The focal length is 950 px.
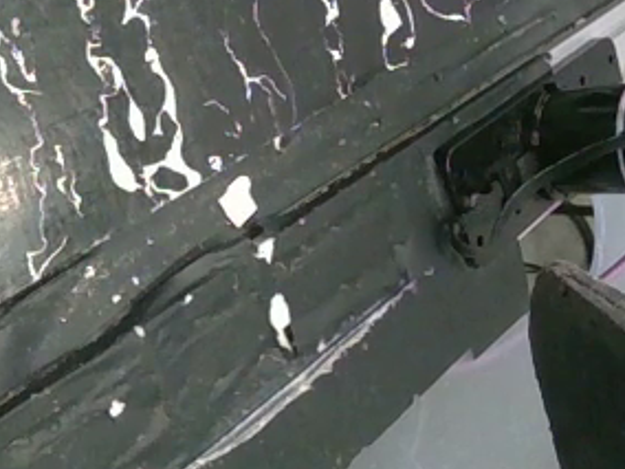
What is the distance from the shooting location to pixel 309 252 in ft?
1.446

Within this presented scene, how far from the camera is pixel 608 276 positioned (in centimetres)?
62.8

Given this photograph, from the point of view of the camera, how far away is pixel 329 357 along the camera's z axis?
17.55 inches

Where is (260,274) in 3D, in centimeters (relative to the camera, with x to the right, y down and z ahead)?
(-2.3, 1.7, 42.0)

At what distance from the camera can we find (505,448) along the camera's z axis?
0.554m

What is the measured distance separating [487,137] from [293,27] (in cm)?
15.0

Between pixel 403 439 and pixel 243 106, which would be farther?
pixel 403 439

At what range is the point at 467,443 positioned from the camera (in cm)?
52.8

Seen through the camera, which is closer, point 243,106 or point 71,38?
point 71,38

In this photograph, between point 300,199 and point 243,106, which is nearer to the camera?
point 243,106

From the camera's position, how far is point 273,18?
41.5 cm

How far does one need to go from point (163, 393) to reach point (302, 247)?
3.80 inches

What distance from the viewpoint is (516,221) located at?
1.804ft

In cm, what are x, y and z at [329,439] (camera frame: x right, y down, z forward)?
(0.7, 9.4, 44.8)

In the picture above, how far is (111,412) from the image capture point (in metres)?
0.365

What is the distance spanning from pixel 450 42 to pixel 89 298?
254mm

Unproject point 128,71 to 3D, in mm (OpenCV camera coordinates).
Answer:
(-71, -63, 361)

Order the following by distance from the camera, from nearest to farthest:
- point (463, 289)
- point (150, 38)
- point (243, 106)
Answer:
point (150, 38), point (243, 106), point (463, 289)

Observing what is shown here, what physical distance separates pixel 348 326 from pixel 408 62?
0.138 metres

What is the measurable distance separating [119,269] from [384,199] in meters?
0.157

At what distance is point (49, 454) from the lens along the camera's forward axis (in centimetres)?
34.7

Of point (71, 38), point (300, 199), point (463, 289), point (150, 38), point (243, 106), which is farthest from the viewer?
point (463, 289)

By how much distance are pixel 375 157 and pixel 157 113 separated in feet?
0.444
